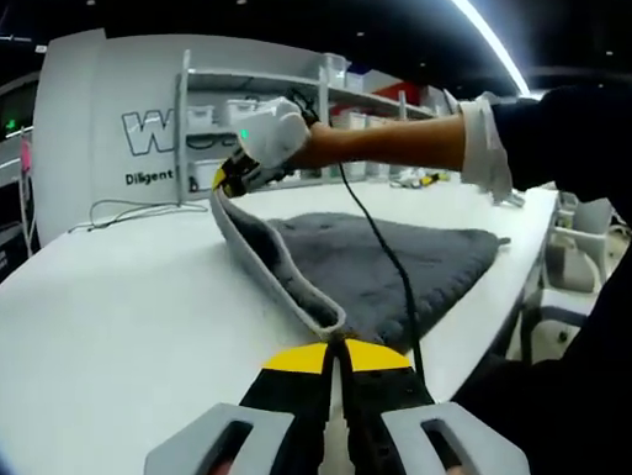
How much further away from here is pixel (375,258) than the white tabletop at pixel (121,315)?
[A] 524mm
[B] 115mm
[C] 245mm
B
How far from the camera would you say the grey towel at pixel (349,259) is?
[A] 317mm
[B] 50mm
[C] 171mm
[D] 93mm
A
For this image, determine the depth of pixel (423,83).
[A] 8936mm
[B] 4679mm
B
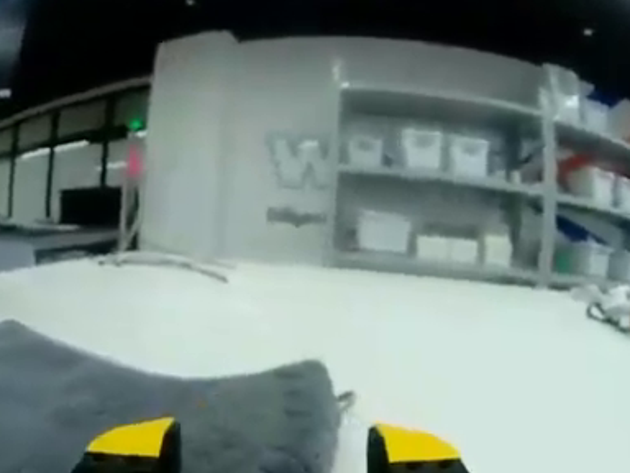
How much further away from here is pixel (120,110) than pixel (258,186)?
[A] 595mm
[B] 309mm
A
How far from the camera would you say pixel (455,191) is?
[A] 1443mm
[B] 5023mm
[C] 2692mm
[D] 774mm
C
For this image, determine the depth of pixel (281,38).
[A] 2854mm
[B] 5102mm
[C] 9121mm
A
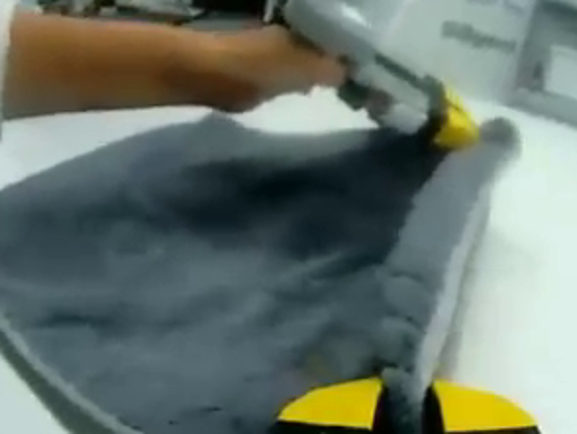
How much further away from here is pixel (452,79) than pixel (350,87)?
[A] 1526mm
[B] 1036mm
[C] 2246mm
C
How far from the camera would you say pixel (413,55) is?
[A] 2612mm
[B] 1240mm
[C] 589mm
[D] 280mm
A
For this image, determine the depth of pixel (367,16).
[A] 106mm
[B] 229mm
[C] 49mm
B
